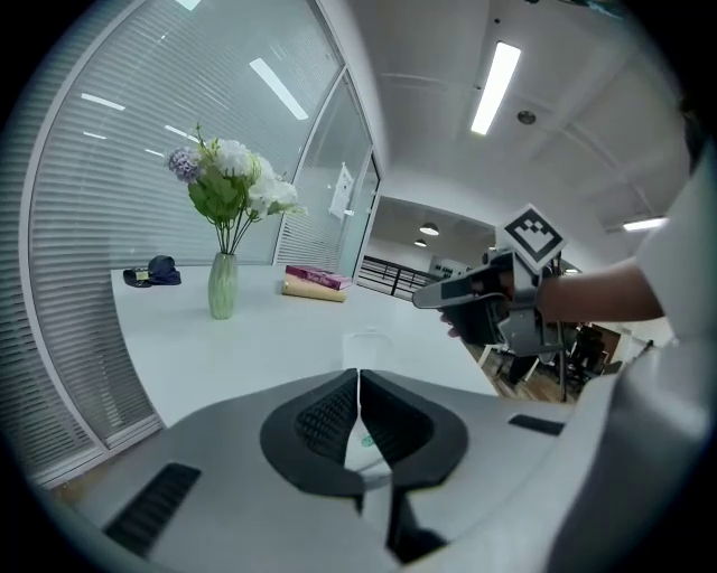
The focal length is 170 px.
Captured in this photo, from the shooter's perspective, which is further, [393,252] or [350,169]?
[393,252]

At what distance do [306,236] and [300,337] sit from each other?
108.6cm

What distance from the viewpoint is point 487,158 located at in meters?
2.214

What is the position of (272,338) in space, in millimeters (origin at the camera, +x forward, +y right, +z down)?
(278, -153, 94)

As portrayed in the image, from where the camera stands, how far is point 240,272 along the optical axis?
2.055ft

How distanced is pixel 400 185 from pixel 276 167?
8.619 feet

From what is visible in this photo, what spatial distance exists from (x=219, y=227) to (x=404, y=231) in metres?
4.232

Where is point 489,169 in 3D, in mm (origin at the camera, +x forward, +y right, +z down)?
(2251, 2386, -2137)

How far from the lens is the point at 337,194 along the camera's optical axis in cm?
147.3

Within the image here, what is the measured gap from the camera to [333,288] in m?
0.595

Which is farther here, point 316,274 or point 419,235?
point 419,235

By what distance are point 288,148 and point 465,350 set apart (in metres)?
1.229

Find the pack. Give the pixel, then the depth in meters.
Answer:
(365, 443), 0.113 meters

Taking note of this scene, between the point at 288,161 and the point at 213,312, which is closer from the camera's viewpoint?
the point at 213,312

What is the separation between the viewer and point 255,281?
0.570 metres

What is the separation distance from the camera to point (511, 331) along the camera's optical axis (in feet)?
0.458

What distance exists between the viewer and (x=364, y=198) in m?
2.372

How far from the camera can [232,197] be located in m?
0.201
